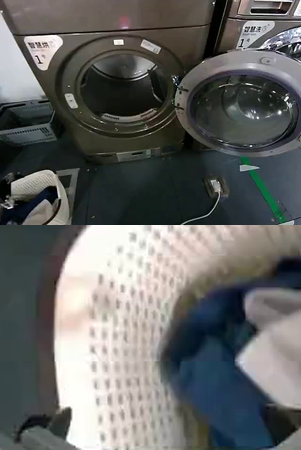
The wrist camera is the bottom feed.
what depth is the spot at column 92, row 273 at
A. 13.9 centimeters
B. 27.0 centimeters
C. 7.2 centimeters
B. 27.0 centimeters
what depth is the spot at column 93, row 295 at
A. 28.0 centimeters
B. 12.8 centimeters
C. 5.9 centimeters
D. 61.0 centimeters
A. 28.0 centimeters
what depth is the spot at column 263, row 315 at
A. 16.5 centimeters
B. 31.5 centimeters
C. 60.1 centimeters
B. 31.5 centimeters
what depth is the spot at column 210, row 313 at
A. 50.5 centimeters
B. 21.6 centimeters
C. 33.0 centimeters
C. 33.0 centimeters
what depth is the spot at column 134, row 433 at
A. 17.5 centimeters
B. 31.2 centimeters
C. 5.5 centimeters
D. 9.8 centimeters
B. 31.2 centimeters
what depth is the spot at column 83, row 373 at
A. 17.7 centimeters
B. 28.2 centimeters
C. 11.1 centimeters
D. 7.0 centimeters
B. 28.2 centimeters
